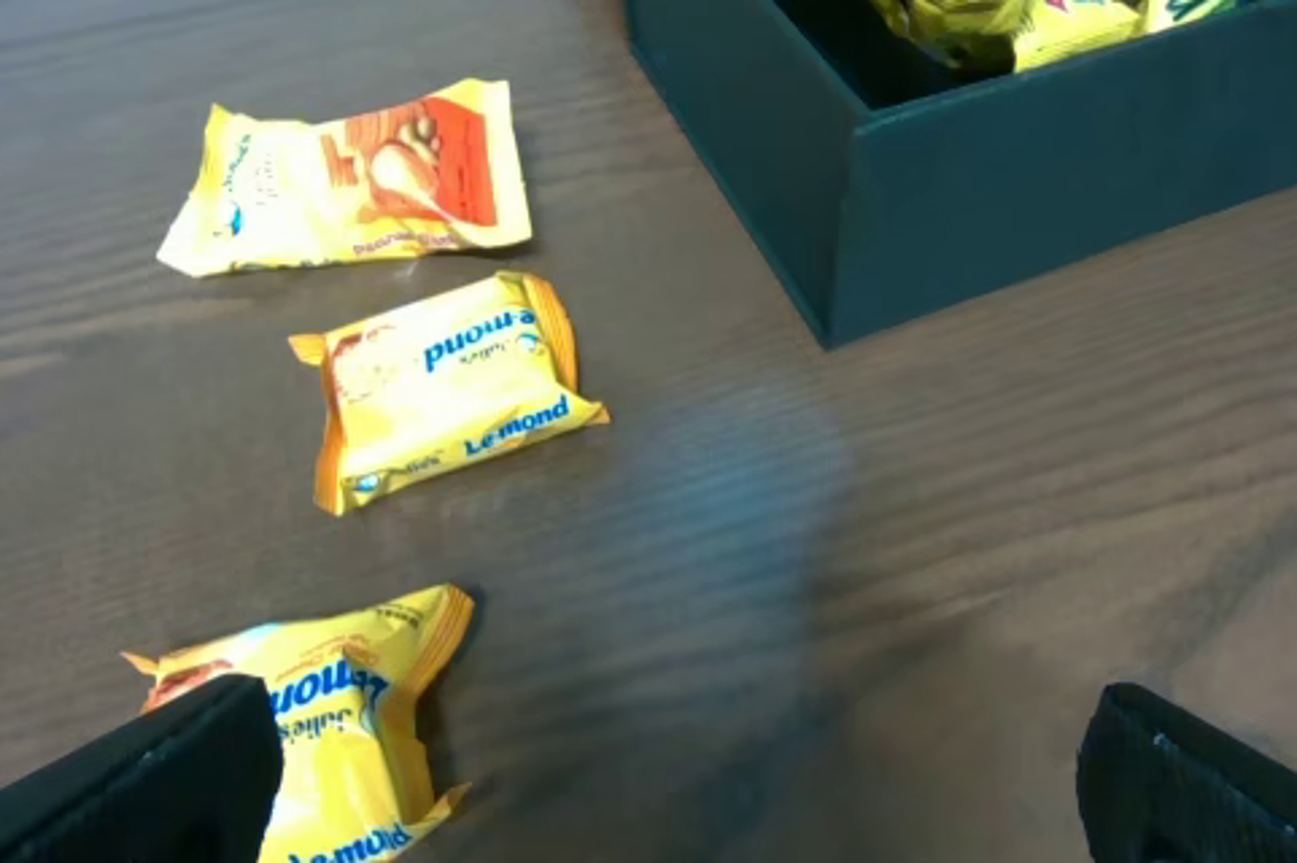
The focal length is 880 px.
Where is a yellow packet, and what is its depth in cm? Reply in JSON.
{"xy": [386, 184], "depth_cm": 28.0}
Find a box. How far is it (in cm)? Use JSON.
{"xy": [920, 187], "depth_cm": 22.0}
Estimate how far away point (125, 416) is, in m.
0.27
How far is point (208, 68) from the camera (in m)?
0.38
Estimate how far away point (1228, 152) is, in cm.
25.7
